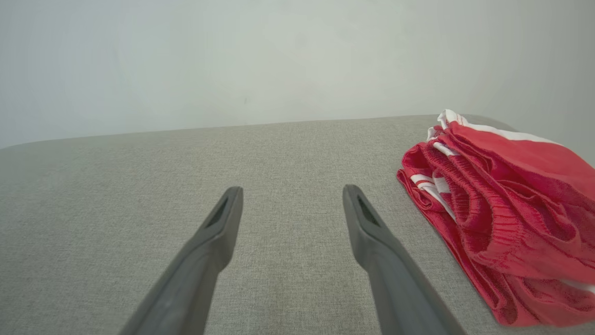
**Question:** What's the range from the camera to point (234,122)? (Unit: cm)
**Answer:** The camera is 64.0 centimetres from point (234,122).

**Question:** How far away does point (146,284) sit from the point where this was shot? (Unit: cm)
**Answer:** Point (146,284) sits about 19.9 centimetres away.

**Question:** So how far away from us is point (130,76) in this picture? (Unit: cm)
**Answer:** 59.1 centimetres or so.

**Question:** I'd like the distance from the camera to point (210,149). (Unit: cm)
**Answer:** 38.0 centimetres from the camera.

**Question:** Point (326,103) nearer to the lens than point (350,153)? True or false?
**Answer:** false

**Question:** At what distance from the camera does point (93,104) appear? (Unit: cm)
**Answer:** 62.6 centimetres, roughly.

